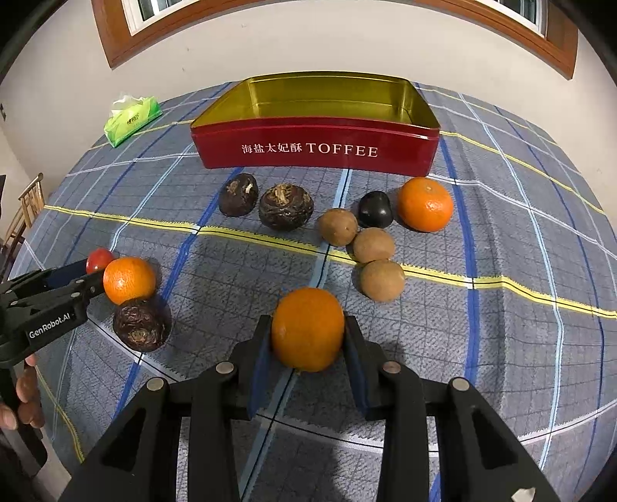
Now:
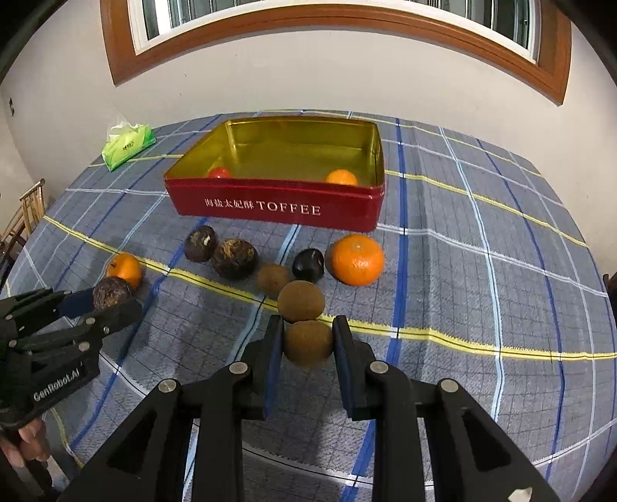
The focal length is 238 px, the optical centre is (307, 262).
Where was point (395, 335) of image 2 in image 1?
[471, 285]
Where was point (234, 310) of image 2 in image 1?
[292, 265]
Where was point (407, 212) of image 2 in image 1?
[452, 164]
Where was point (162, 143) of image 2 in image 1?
[170, 113]
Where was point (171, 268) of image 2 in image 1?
[201, 227]
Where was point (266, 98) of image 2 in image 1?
[276, 66]
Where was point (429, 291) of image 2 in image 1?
[494, 239]
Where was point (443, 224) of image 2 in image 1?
[487, 178]
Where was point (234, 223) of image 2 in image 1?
[275, 172]
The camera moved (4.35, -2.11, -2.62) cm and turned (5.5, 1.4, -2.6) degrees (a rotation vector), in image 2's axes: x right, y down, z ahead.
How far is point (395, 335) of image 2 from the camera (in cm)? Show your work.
Same point in image 1: (471, 285)
Lens distortion: too large to triangulate
Estimated depth ≈ 15.9 cm
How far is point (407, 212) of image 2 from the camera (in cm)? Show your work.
Same point in image 1: (452, 164)
Lens distortion: too large to triangulate
Estimated depth ≈ 23.8 cm
